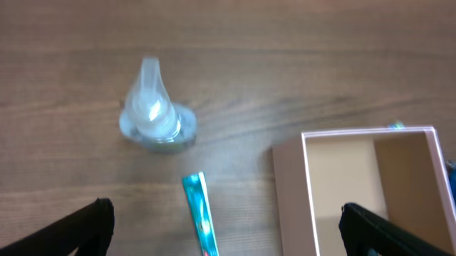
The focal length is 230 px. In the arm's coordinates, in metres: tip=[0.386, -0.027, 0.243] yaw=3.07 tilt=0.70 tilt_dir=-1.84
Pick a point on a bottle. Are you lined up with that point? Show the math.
Bottle: at (157, 121)
Going straight down, the gripper lands at: (200, 191)
Error right in the image ≈ -0.046 m
Error up in the image ≈ 0.065 m
Image right, in the arm's axes = (cos(yaw), sin(yaw)) = (cos(3.07), sin(3.07)) = (-0.997, 0.072)
Image up, in the arm's axes = (-sin(yaw), cos(yaw)) = (-0.072, -0.997)
Move = error right × image right + error up × image up = -0.046 × (-0.997, 0.072) + 0.065 × (-0.072, -0.997) = (0.041, -0.068) m
New position = tip + move = (0.386, -0.027) + (0.041, -0.068) = (0.427, -0.095) m
Length of the move = √(0.041² + (-0.068)²) = 0.079 m
Lined up (within 0.02 m)? 0.079 ≥ 0.02, so no
